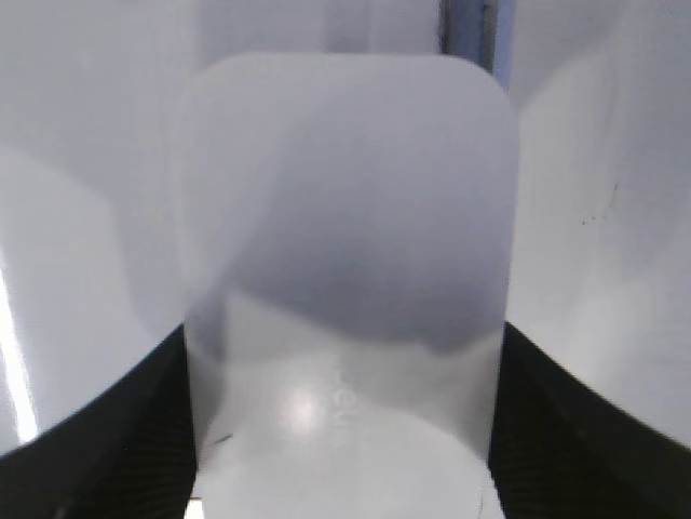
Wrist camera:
(1) What's the depth to the eraser at (346, 270)?
Solution: That's 96 mm.
(2) What's the depth to the surface at (596, 122)?
Solution: That's 169 mm.
(3) What's the depth to the surface at (192, 374)?
Solution: That's 102 mm.
(4) What's the depth to the surface at (419, 37)?
Solution: That's 143 mm.
(5) What's the depth to the surface at (325, 322)?
Solution: That's 98 mm.
(6) What's the depth to the surface at (246, 169)?
Solution: That's 92 mm.
(7) Is the surface at (200, 302) farther from the camera than the surface at (52, 29), or is it the other way around?
Solution: the surface at (52, 29)
(8) Next, the distance between the surface at (192, 374) and the eraser at (346, 270).
Solution: Straight line: 36 mm.
